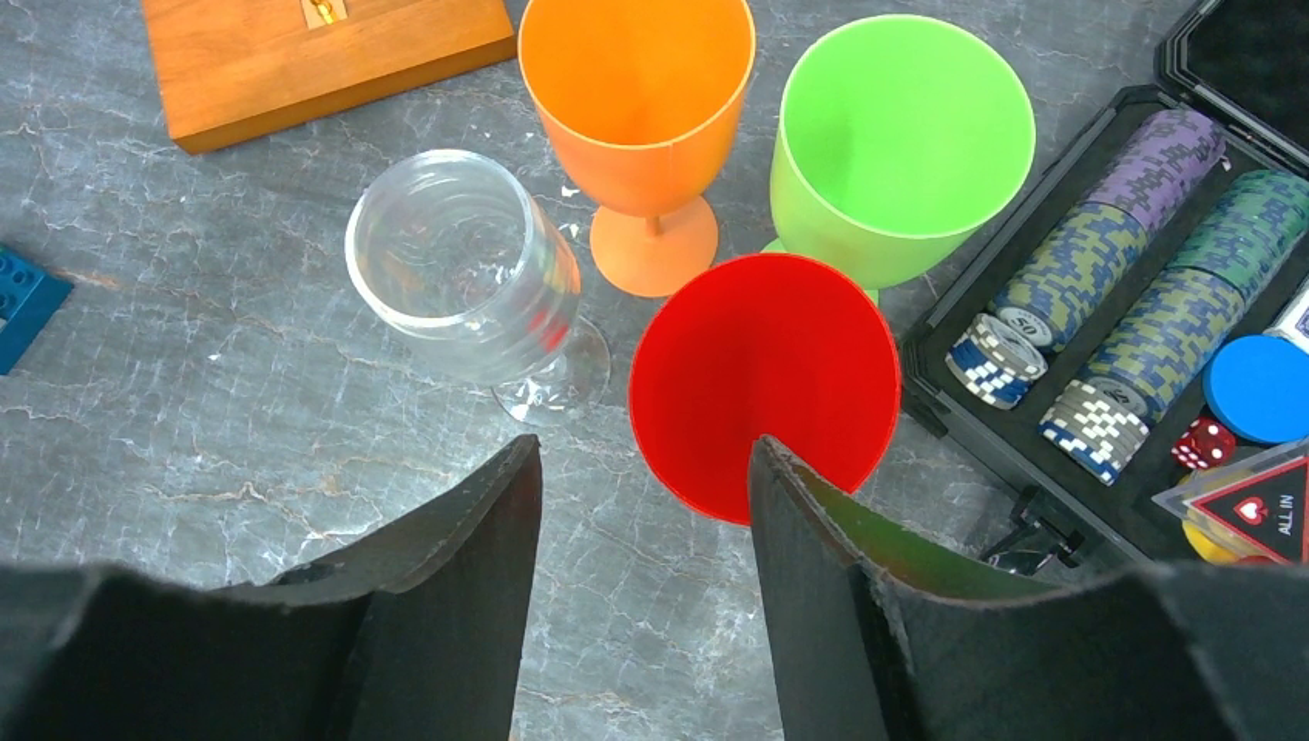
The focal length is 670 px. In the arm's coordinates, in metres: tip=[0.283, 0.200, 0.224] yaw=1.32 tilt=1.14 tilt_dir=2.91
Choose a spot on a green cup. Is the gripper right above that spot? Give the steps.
Green cup: at (906, 127)
Where the gripper would land: (651, 472)
Error right in the image ≈ 0.101 m
Error up in the image ≈ 0.142 m
Image right, in the arm's axes = (cos(yaw), sin(yaw)) = (cos(1.32), sin(1.32)) = (0.248, 0.969)
Image up, in the arm's axes = (-sin(yaw), cos(yaw)) = (-0.969, 0.248)
Move = error right × image right + error up × image up = 0.101 × (0.248, 0.969) + 0.142 × (-0.969, 0.248) = (-0.113, 0.133) m
New position = tip + move = (0.283, 0.200) + (-0.113, 0.133) = (0.170, 0.333) m
Distance to move = √((-0.113)² + 0.133²) = 0.175 m
Lined up (within 0.02 m)? 0.175 ≥ 0.02, so no
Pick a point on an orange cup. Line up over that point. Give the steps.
Orange cup: at (633, 65)
Where the gripper would land: (651, 472)
Error right in the image ≈ -0.010 m
Error up in the image ≈ 0.177 m
Image right, in the arm's axes = (cos(yaw), sin(yaw)) = (cos(1.32), sin(1.32)) = (0.248, 0.969)
Image up, in the arm's axes = (-sin(yaw), cos(yaw)) = (-0.969, 0.248)
Move = error right × image right + error up × image up = -0.010 × (0.248, 0.969) + 0.177 × (-0.969, 0.248) = (-0.174, 0.034) m
New position = tip + move = (0.283, 0.200) + (-0.174, 0.034) = (0.109, 0.234) m
Distance to move = √((-0.174)² + 0.034²) = 0.177 m
Lined up before the move (within 0.02 m)? 0.177 ≥ 0.02, so no
